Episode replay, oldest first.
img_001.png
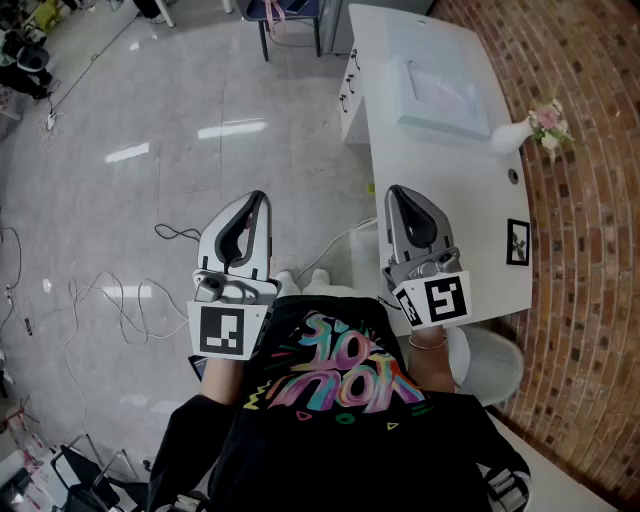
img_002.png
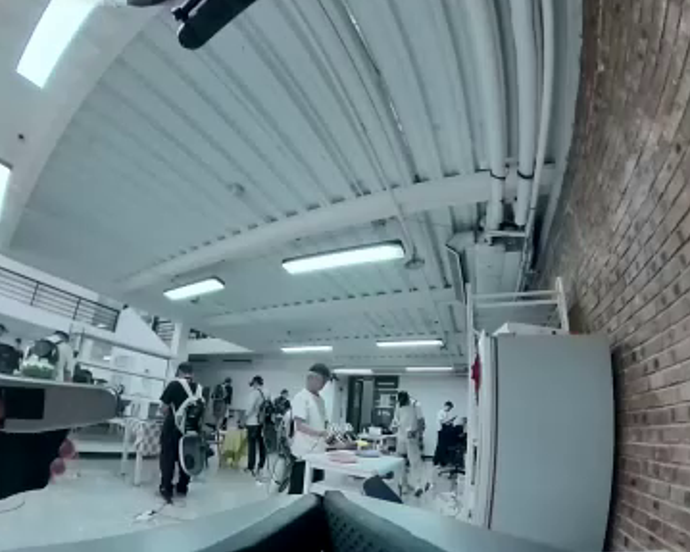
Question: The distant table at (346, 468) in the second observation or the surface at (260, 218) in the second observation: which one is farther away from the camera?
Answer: The surface at (260, 218) in the second observation.

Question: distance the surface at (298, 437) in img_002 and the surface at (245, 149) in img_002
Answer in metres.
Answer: Roughly 2.46 m.

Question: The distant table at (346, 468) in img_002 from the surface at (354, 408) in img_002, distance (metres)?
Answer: Roughly 2.58 m.

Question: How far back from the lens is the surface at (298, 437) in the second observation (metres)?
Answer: Roughly 2.19 m.

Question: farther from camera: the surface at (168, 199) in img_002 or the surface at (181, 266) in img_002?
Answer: The surface at (181, 266) in img_002.

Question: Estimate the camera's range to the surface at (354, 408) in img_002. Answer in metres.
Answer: Roughly 4.22 m.

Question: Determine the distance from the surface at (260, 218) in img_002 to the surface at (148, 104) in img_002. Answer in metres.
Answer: Roughly 1.51 m.

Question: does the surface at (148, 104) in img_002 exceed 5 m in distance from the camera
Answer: No.

